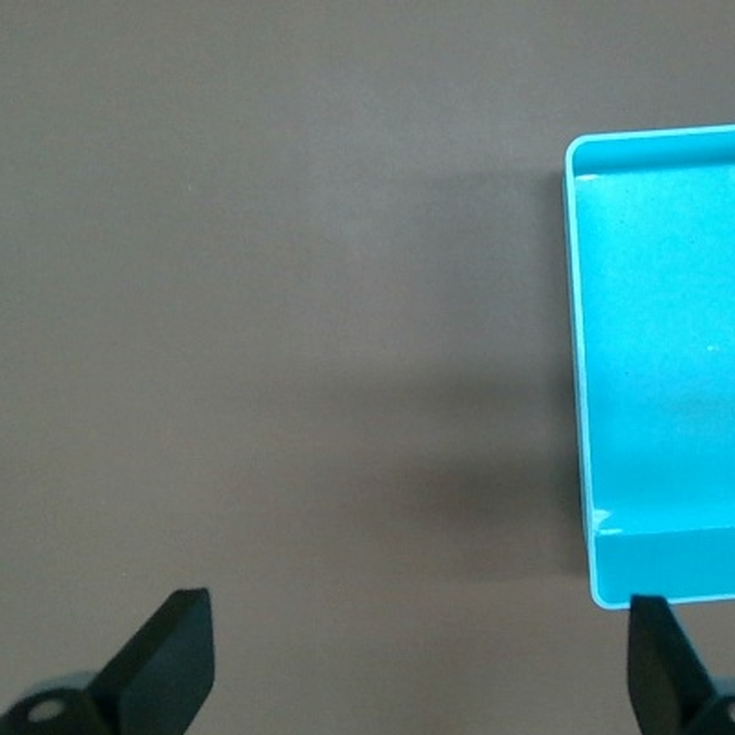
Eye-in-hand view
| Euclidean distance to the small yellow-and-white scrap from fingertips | Not found. |
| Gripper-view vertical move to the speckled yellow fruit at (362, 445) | Speckled yellow fruit not found. |
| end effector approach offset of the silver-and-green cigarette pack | Not in view. |
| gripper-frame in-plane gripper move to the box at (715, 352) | 21 centimetres to the right, 1 centimetre up. |
